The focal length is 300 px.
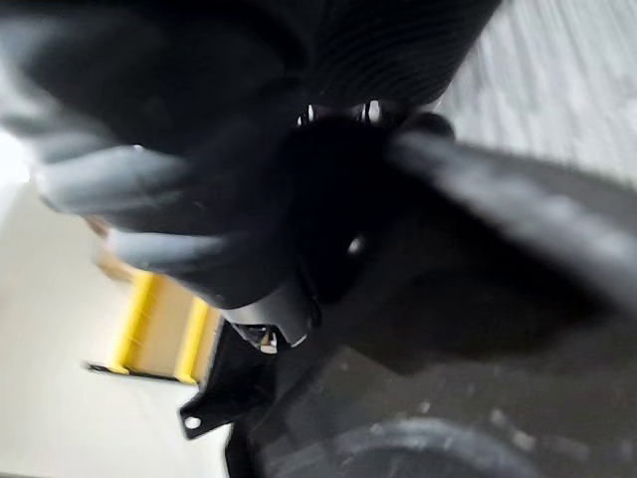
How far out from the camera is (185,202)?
6.1 centimetres

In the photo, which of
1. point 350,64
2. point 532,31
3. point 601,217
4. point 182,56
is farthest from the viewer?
point 532,31

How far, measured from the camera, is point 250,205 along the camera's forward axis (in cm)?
6.9

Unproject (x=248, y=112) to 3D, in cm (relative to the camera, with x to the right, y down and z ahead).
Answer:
(-1.0, -2.3, 4.9)

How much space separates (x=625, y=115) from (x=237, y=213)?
2.972 feet

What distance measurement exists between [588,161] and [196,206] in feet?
2.996

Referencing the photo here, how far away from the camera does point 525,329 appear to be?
10.0 centimetres

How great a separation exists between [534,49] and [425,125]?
112.8 centimetres

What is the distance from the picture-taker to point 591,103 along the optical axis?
0.681 m

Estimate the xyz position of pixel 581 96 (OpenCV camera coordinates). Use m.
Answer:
(0.656, -0.371, 0.707)

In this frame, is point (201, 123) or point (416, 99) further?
point (416, 99)

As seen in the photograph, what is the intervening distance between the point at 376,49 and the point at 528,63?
1159mm

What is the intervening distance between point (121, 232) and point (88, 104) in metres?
0.039

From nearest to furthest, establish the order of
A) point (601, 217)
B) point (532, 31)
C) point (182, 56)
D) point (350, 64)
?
point (182, 56)
point (350, 64)
point (601, 217)
point (532, 31)

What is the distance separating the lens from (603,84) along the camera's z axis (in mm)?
660

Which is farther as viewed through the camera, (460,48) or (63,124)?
(460,48)

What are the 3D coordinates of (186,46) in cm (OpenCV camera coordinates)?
(-1.5, -2.6, 3.8)

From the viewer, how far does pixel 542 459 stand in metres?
0.091

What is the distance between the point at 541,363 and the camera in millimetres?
95

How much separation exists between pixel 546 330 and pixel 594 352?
0.013m

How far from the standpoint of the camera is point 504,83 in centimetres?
95.7

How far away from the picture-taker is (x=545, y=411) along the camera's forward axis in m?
0.092

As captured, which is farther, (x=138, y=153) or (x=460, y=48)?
(x=460, y=48)
